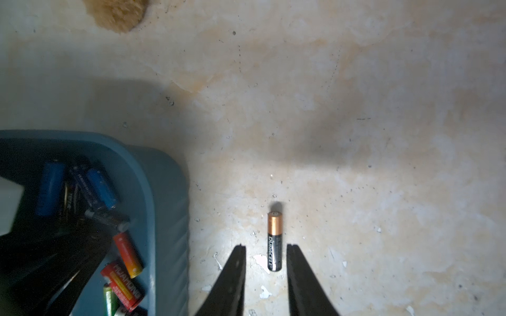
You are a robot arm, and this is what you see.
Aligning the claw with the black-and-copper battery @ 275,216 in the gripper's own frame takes 1.1 centimeters to the right and 3.0 centimeters down.
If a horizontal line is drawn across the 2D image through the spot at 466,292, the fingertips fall above it.
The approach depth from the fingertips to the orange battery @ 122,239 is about 5.7 centimeters.
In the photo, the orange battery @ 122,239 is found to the left of the gripper.
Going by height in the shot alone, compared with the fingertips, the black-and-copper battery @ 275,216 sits higher.
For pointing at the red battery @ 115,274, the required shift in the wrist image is down.
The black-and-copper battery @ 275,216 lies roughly 6.6 centimeters from the fingertips.
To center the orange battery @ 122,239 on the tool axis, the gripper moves 13.7 centimeters to the left and 5.8 centimeters down.
